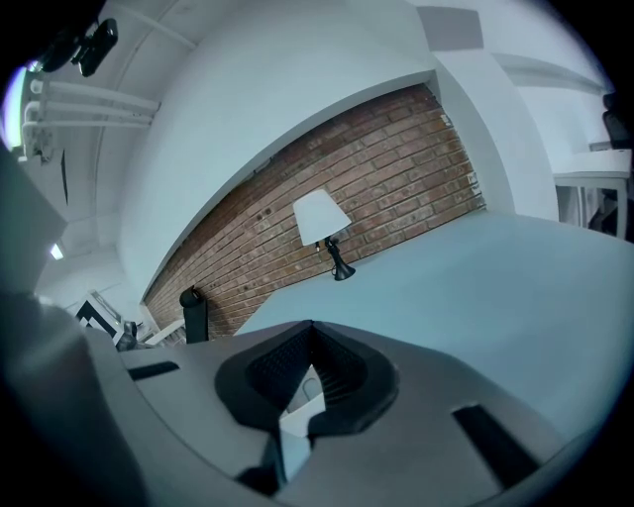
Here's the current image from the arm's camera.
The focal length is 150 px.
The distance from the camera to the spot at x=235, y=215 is 85.9 cm.
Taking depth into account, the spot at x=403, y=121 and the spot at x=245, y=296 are 140.9 cm apart.
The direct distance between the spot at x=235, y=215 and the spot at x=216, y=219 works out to 18.5 cm.
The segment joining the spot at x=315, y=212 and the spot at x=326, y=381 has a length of 49.1 cm.
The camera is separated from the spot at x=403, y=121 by 50.3 cm.
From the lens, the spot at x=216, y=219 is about 91.0 cm away.
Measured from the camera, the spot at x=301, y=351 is 8.9 cm away.
